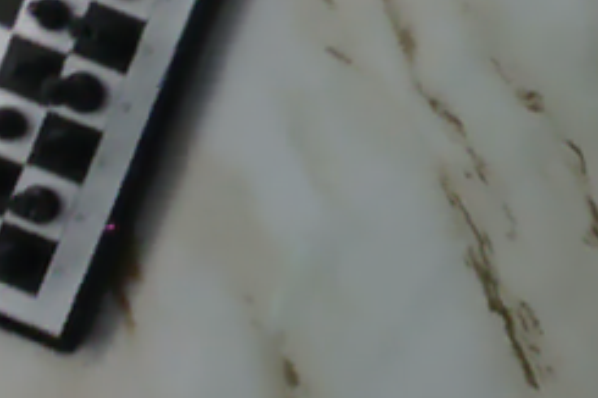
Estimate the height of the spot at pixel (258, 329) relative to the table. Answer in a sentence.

It's 0 millimeters up.

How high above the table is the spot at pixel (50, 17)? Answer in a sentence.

It's 25 millimeters up.

